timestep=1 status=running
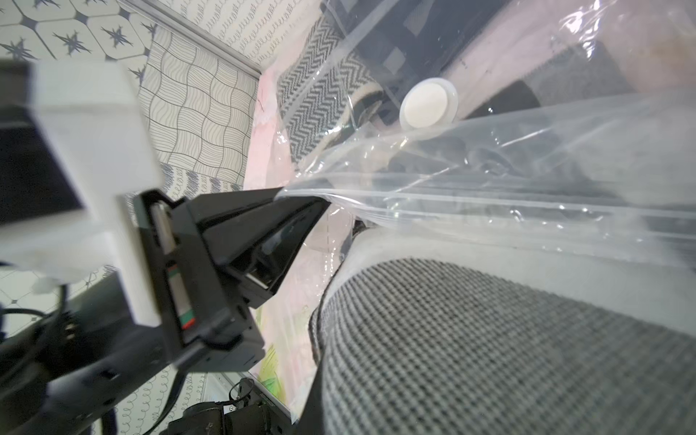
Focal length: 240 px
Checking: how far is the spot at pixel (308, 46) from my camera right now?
Relative to the camera, the spot at pixel (308, 46) sits at a depth of 17.6 inches.
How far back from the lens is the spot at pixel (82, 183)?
The estimated depth of the spot at pixel (82, 183) from the camera is 2.5 inches.
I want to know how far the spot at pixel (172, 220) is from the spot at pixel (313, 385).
As the crow flies, the spot at pixel (172, 220) to the spot at pixel (313, 385) is 4.4 inches.
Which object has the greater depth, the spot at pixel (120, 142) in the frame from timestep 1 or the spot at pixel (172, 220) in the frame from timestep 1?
Of the spot at pixel (120, 142) in the frame from timestep 1 and the spot at pixel (172, 220) in the frame from timestep 1, the one sitting further away is the spot at pixel (172, 220) in the frame from timestep 1.
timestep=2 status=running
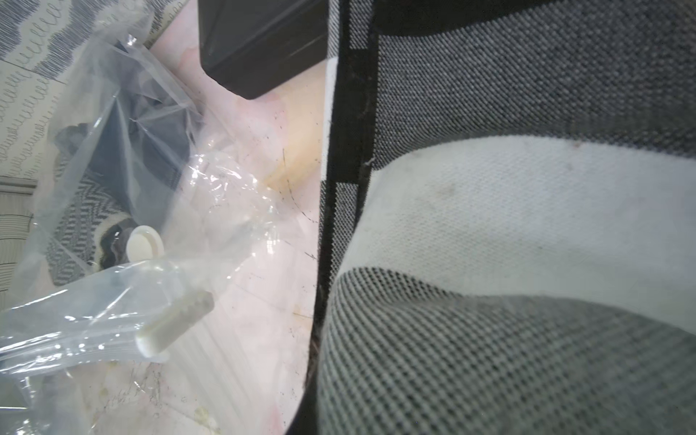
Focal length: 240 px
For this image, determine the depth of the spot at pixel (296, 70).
From where the picture was taken, the spot at pixel (296, 70) is about 9.5 inches away.
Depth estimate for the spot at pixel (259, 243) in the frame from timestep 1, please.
Measured from the camera, the spot at pixel (259, 243) in the frame from timestep 1 is 5.0 inches away.
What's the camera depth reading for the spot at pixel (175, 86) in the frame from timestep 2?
Measured from the camera, the spot at pixel (175, 86) in the frame from timestep 2 is 12.0 inches away.
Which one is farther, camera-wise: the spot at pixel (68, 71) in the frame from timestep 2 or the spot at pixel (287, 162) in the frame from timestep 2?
Measured from the camera, the farther of the spot at pixel (68, 71) in the frame from timestep 2 and the spot at pixel (287, 162) in the frame from timestep 2 is the spot at pixel (68, 71) in the frame from timestep 2.
